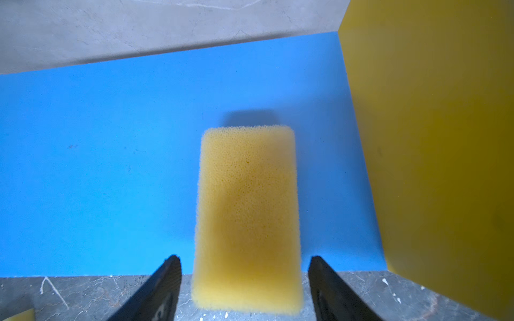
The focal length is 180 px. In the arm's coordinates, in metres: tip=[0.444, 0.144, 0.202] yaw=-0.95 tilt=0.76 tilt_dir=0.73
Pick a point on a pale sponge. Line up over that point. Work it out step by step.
Pale sponge: pixel (247, 272)
Where the gripper would land: (243, 262)
Error right in the image ≈ 0.002 m
Error up in the image ≈ -0.005 m
Image right, in the arm's axes = (cos(yaw), sin(yaw)) = (cos(-0.95), sin(-0.95)) = (0.582, -0.813)
Image up, in the arm's axes = (-sin(yaw), cos(yaw)) = (0.813, 0.582)
Move = error right × image right + error up × image up = 0.002 × (0.582, -0.813) + (-0.005) × (0.813, 0.582) = (-0.003, -0.005) m
Target = tip + move = (0.444, 0.144) + (-0.003, -0.005) = (0.441, 0.139) m
Distance to move = √((-0.003)² + (-0.005)²) = 0.006 m
Lined up before the move (within 0.02 m)? 0.006 < 0.02, so yes
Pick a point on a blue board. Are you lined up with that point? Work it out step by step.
Blue board: pixel (102, 126)
Where the gripper would land: (243, 262)
Error right in the image ≈ -0.149 m
Error up in the image ≈ 0.105 m
Image right, in the arm's axes = (cos(yaw), sin(yaw)) = (cos(-0.95), sin(-0.95)) = (0.582, -0.813)
Image up, in the arm's axes = (-sin(yaw), cos(yaw)) = (0.813, 0.582)
Move = error right × image right + error up × image up = -0.149 × (0.582, -0.813) + 0.105 × (0.813, 0.582) = (-0.001, 0.182) m
Target = tip + move = (0.444, 0.144) + (-0.001, 0.182) = (0.443, 0.326) m
Distance to move = √((-0.001)² + 0.182²) = 0.182 m
Lined up (within 0.02 m)? 0.182 ≥ 0.02, so no
